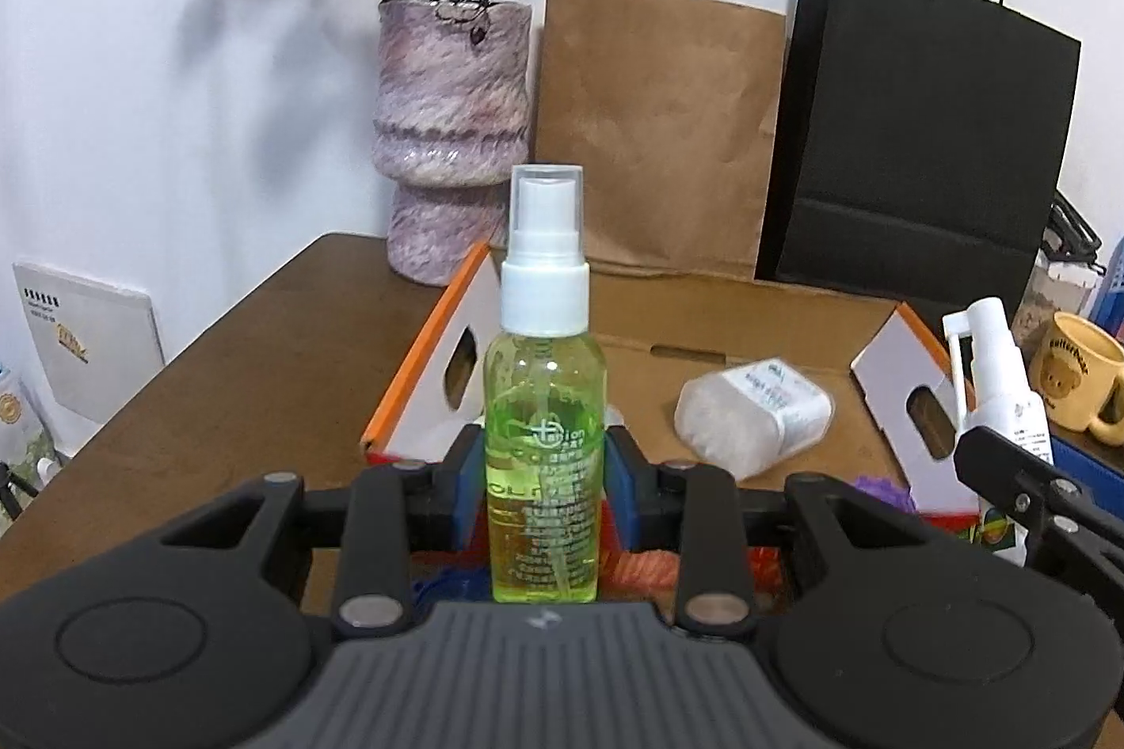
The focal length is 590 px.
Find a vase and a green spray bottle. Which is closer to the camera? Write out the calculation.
Vase: pixel (452, 107), depth ≈ 42.6 cm
Green spray bottle: pixel (544, 367), depth ≈ 13.5 cm
Comparison: 13.5 < 42.6
Answer: green spray bottle
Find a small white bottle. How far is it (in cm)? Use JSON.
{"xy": [1011, 407], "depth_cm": 14.0}
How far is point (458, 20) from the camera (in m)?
0.39
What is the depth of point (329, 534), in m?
0.09
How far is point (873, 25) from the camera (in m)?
0.36
